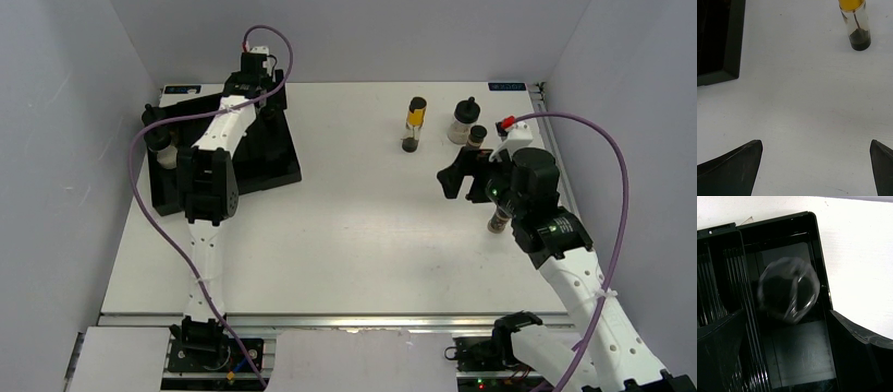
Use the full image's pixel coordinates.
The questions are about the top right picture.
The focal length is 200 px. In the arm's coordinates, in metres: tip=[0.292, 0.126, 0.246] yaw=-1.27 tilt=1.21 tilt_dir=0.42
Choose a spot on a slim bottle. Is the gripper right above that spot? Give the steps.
Slim bottle: at (854, 20)
Going straight down, the gripper lands at: (861, 169)
Error right in the picture ≈ 0.016 m (as if seen from straight overhead; perspective puts the point's pixel left of the landing spot)
Error up in the picture ≈ 0.237 m
Picture right, in the arm's axes = (cos(yaw), sin(yaw)) = (cos(-1.27), sin(-1.27)) = (0.296, -0.955)
Picture up, in the arm's axes = (-sin(yaw), cos(yaw)) = (0.955, 0.296)
Move = error right × picture right + error up × picture up = 0.016 × (0.296, -0.955) + 0.237 × (0.955, 0.296) = (0.231, 0.055) m
Target = tip + move = (0.292, 0.126) + (0.231, 0.055) = (0.523, 0.181) m
Distance to move = √(0.231² + 0.055²) = 0.237 m
Lined up (within 0.02 m)? 0.237 ≥ 0.02, so no
